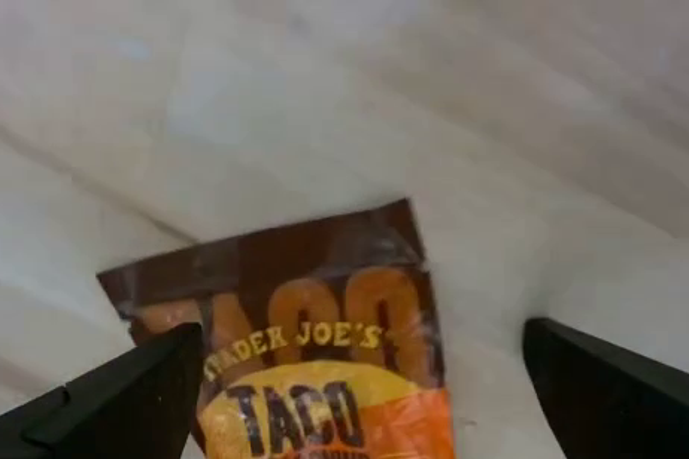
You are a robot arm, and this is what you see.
From the wrist cam's point of view, where is the packet seen at (331, 391) relative to the gripper's aim, horizontally and vertically in cm? Format: JSON Positive means left and up. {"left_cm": 1.1, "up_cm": -0.9}
Find the depth of the packet seen at (331, 391). [cm] Format: JSON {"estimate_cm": 10.9}
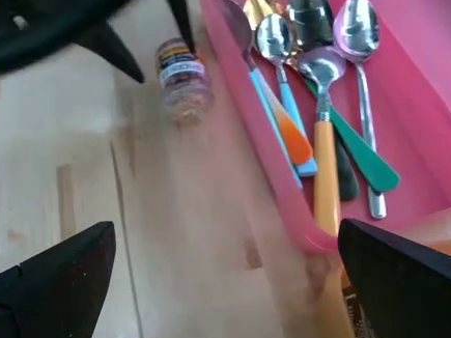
From the wrist cam's point of view, where is the cutlery relative to the gripper's aim, horizontally and vertically in cm? Format: JSON Positive means left and up. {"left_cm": -8.6, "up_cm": 3.1}
Find the depth of the jar. [cm] Format: JSON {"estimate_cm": 24.6}
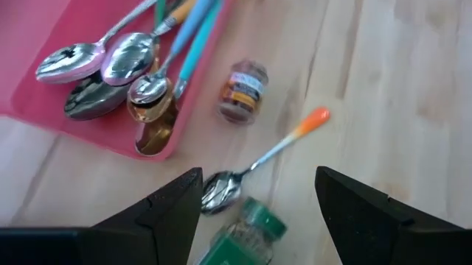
From the wrist cam's point of view, where is the small spice jar seen at (243, 90) relative to the gripper's aim, horizontally and vertically in cm? Format: JSON Use signs: + is left and up. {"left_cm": 0.6, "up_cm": 1.9}
Find the depth of the small spice jar seen at (243, 90). [cm] Format: JSON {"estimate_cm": 21.4}
